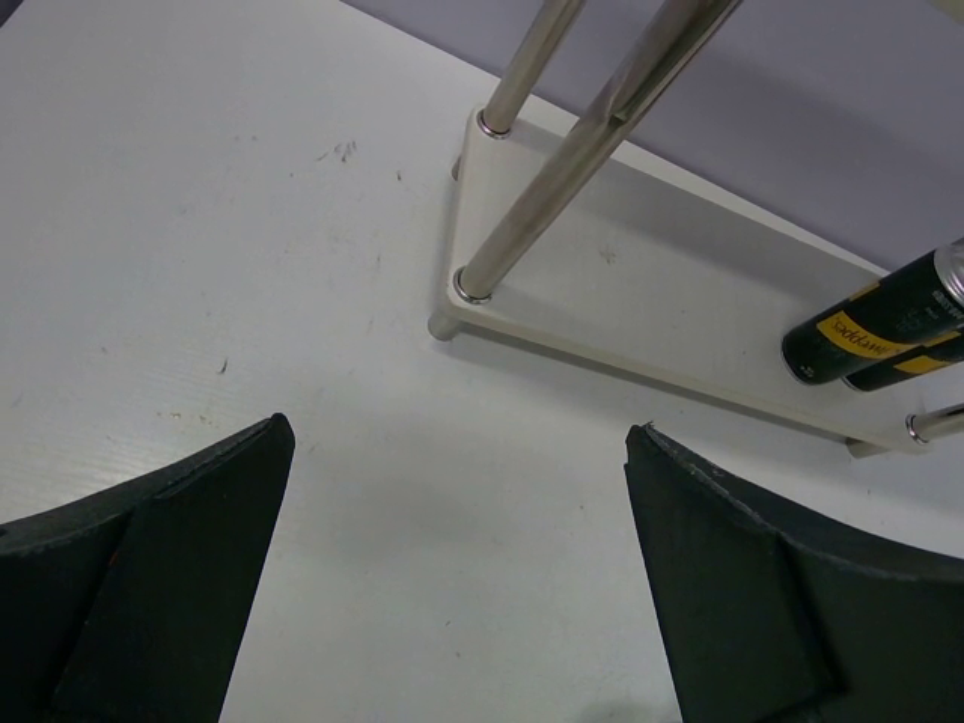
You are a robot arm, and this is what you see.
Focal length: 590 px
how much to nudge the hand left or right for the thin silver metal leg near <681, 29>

Right 81 millimeters

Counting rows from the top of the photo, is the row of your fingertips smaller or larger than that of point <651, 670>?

Smaller

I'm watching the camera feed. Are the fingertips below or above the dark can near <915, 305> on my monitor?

Below

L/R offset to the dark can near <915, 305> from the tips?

Right 312 millimeters

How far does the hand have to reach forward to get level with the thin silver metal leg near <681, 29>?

162 millimeters

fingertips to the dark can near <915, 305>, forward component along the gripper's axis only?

219 millimeters

